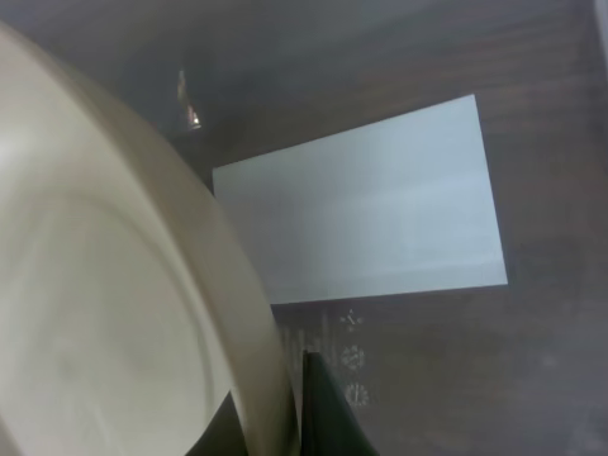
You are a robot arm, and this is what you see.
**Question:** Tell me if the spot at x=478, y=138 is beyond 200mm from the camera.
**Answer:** no

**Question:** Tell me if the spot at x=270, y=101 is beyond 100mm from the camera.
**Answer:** yes

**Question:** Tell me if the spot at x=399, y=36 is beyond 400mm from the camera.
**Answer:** no

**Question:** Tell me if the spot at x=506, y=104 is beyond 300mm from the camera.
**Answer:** no

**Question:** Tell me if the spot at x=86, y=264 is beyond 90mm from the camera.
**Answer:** yes

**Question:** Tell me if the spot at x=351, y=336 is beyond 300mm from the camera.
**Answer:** no

